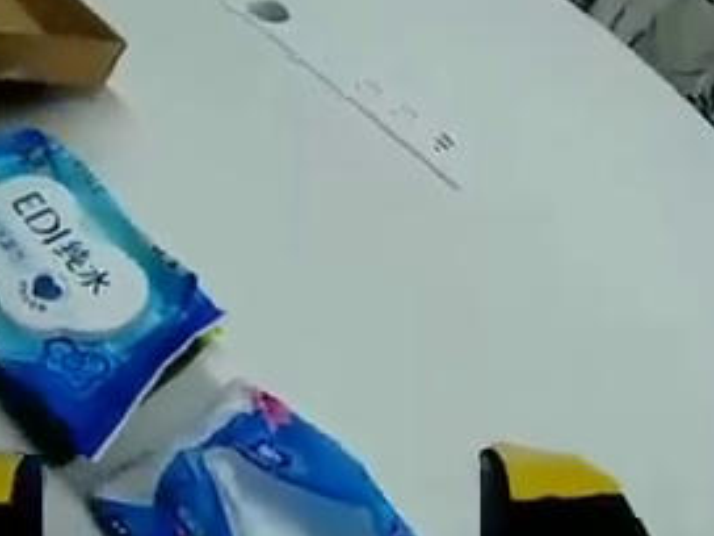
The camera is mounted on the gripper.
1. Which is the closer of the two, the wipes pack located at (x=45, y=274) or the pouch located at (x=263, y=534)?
pouch
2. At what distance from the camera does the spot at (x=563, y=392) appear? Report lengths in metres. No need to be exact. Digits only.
0.37
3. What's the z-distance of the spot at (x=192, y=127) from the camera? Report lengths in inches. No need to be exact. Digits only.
15
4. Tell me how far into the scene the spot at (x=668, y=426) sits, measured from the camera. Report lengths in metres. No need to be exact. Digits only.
0.39
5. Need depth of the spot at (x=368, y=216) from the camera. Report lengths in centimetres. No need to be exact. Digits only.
39
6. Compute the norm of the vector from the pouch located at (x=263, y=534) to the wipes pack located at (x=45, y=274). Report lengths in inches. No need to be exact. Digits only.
6
